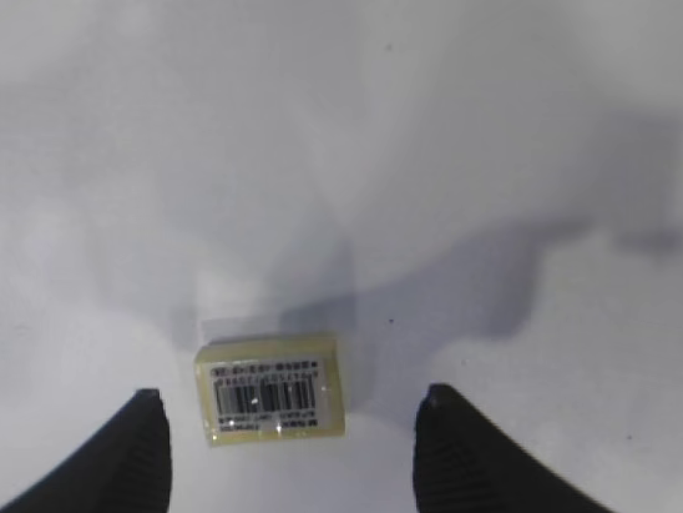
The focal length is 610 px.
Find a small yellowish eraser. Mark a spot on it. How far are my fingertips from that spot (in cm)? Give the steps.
Where the fingertips would meet: pixel (288, 404), depth ≈ 12.1 cm
Small yellowish eraser: pixel (268, 390), depth ≈ 14.0 cm
Ahead = object depth - fingertip depth = 14.0 - 12.1 = 1.9 cm
Right of the fingertips ≈ -0.5 cm
Down from the fingertips ≈ 0.1 cm
Straight-line distance = √(ahead² + right² + down²) = √(1.9² + (-0.5)² + 0.1²) = 2.0 cm
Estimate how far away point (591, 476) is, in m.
0.148
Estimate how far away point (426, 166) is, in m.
0.135
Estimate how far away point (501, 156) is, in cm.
13.3
